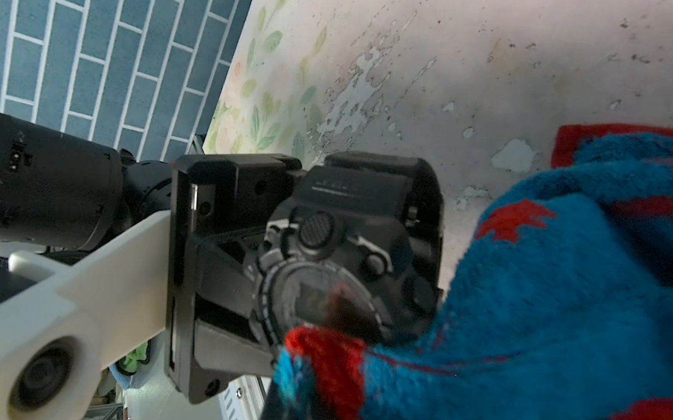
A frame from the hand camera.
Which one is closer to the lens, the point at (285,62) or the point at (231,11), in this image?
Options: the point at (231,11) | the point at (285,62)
the point at (285,62)

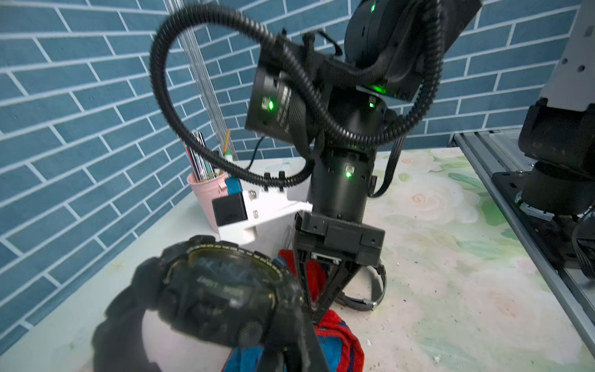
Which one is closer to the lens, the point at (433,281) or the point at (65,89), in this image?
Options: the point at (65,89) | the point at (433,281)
the point at (433,281)

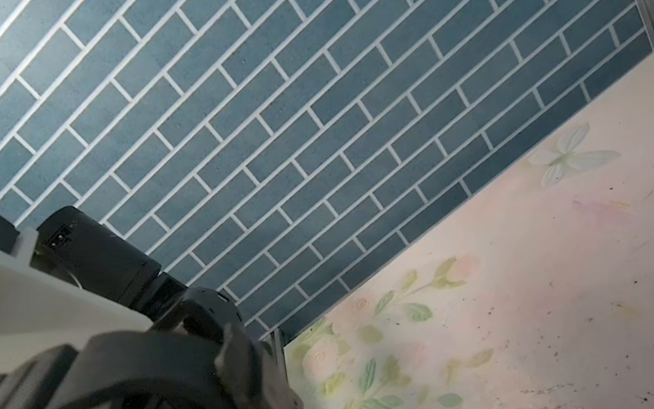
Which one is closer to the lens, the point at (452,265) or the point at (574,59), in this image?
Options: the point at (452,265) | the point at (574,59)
the point at (452,265)

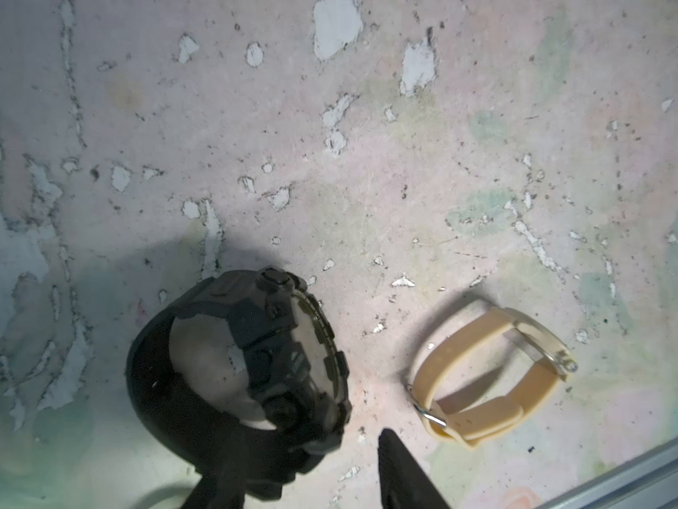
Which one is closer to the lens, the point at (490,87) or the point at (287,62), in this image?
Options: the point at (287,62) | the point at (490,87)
the point at (287,62)

